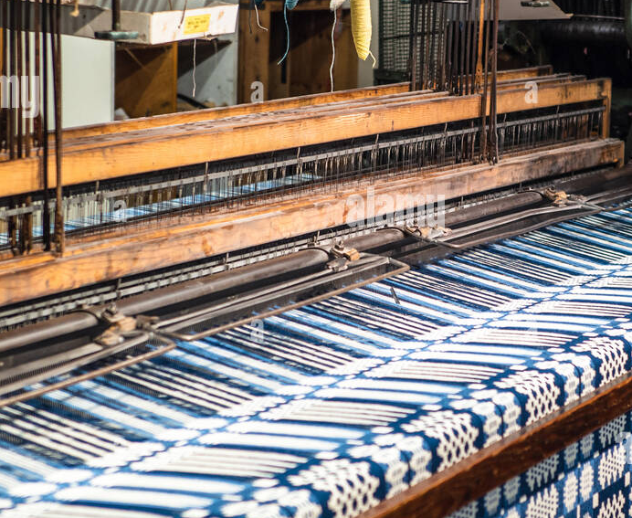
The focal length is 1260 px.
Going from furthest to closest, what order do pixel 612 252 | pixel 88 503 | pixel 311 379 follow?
pixel 612 252
pixel 311 379
pixel 88 503

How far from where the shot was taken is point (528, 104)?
319cm

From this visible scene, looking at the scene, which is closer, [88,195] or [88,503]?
[88,503]

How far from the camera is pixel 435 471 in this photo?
1737mm

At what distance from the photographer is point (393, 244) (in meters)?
2.65

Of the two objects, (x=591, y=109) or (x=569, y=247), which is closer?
(x=569, y=247)

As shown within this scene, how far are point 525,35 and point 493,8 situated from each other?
2.48ft

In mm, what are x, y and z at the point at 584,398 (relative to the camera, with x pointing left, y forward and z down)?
(-453, 2095, 236)

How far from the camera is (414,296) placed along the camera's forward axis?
2438 millimetres

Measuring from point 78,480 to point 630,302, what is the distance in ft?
4.26

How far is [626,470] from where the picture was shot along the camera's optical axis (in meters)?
2.30

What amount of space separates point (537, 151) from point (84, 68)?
2.67 metres

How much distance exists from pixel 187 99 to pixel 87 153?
14.3ft

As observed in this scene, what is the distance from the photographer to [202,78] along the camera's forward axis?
21.5ft

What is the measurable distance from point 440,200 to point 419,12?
52 cm

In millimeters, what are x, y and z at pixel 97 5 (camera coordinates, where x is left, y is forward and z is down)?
(377, 2201, -439)

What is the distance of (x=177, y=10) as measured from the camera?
7.10ft

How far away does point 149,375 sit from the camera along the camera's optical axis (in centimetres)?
193

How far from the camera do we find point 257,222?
2369mm

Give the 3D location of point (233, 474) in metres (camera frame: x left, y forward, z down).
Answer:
(0.10, 1.58, 0.27)

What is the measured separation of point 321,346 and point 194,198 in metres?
0.55

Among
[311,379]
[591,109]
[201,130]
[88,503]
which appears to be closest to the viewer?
[88,503]

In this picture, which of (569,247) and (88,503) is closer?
(88,503)
